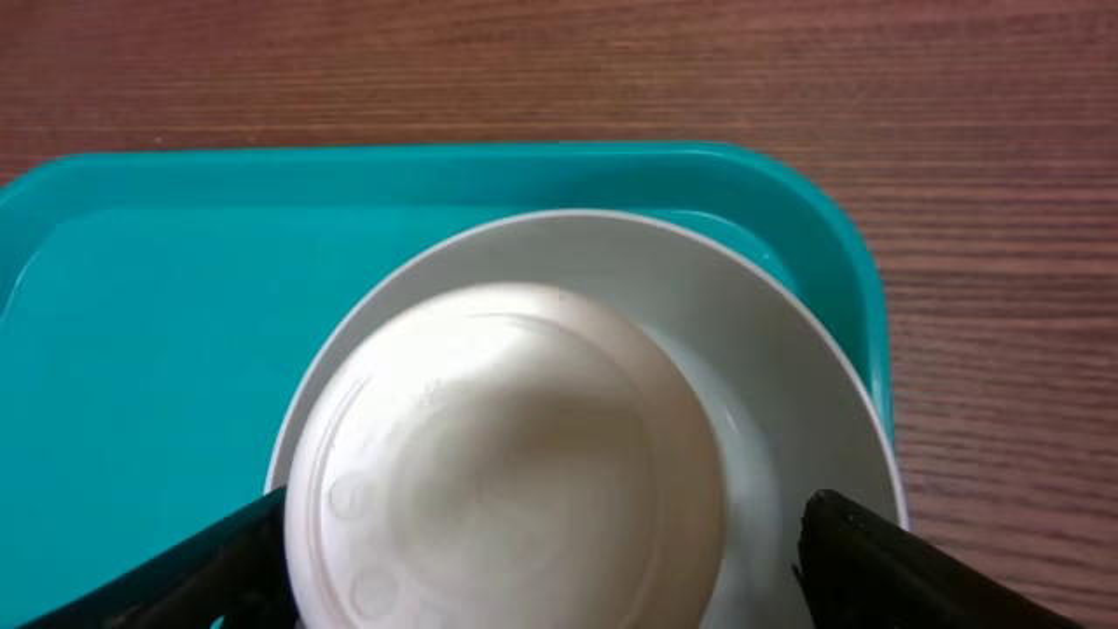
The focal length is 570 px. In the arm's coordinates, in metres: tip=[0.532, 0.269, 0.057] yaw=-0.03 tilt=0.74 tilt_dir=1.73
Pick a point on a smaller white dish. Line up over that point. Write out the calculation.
Smaller white dish: at (507, 491)
Where the gripper would land: (552, 520)
Offset right in the image ≈ -0.002 m
Offset up in the image ≈ 0.004 m
Image right, in the arm's axes = (cos(yaw), sin(yaw)) = (cos(-0.03), sin(-0.03)) = (1.000, -0.030)
Image up, in the arm's axes = (-sin(yaw), cos(yaw)) = (0.030, 1.000)
Move = offset right × image right + offset up × image up = -0.002 × (1.000, -0.030) + 0.004 × (0.030, 1.000) = (-0.002, 0.004) m
Target = tip + move = (0.532, 0.269) + (-0.002, 0.004) = (0.530, 0.273) m
Length of the move = √((-0.002)² + 0.004²) = 0.004 m
Already lined up (within 0.02 m)? 0.004 < 0.02, so yes
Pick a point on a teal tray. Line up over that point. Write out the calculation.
Teal tray: at (193, 261)
Where the gripper would land: (552, 520)
Offset right in the image ≈ -0.137 m
Offset up in the image ≈ 0.078 m
Image right, in the arm's axes = (cos(yaw), sin(yaw)) = (cos(-0.03), sin(-0.03)) = (1.000, -0.030)
Image up, in the arm's axes = (-sin(yaw), cos(yaw)) = (0.030, 1.000)
Move = offset right × image right + offset up × image up = -0.137 × (1.000, -0.030) + 0.078 × (0.030, 1.000) = (-0.135, 0.082) m
Target = tip + move = (0.532, 0.269) + (-0.135, 0.082) = (0.397, 0.351) m
Length of the move = √((-0.135)² + 0.082²) = 0.158 m
Already lined up (within 0.02 m)? 0.158 ≥ 0.02, so no
